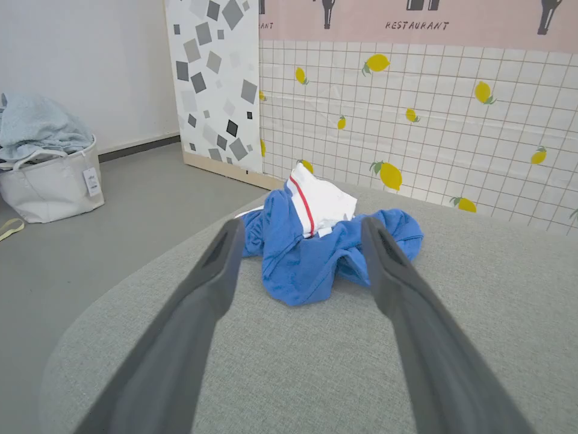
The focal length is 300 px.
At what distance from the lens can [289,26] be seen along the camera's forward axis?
3.288 feet

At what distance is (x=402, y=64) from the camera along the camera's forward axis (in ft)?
2.851

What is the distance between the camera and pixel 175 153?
1.954m

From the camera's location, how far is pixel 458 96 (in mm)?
827

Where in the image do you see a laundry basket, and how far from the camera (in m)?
[35, 175], 1.088 m

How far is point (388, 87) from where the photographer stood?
3.016 feet

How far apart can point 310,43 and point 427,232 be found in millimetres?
860

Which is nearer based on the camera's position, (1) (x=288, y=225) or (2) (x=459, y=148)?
(1) (x=288, y=225)

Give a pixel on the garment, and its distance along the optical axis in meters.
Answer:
(322,247), 0.298 meters

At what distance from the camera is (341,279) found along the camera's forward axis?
0.324 m

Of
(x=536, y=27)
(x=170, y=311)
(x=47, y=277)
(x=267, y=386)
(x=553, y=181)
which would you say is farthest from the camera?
(x=47, y=277)

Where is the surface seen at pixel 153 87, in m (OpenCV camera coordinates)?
(-0.849, -0.810, 1.788)

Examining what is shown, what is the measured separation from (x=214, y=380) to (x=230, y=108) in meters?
1.259

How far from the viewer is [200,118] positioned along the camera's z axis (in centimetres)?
144.5

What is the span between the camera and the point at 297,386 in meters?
0.236

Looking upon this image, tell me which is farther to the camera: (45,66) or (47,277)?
(45,66)

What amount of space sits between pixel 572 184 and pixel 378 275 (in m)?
1.014

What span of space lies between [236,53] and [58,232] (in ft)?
3.327

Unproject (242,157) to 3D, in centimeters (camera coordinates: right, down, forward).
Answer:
(-22.2, -28.8, 140.4)
